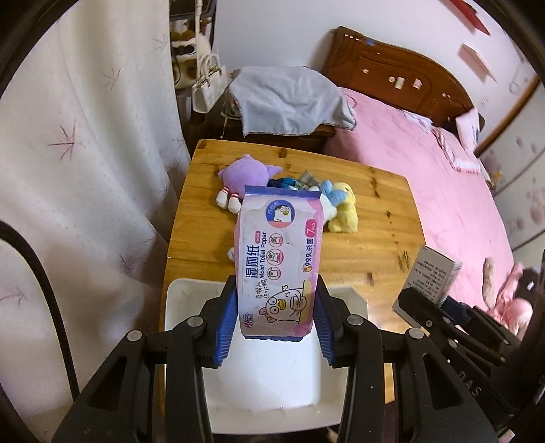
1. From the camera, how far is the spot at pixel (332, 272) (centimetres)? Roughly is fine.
40
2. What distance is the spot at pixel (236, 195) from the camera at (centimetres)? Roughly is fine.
39
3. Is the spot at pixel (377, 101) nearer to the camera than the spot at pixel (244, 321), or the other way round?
spot at pixel (244, 321)
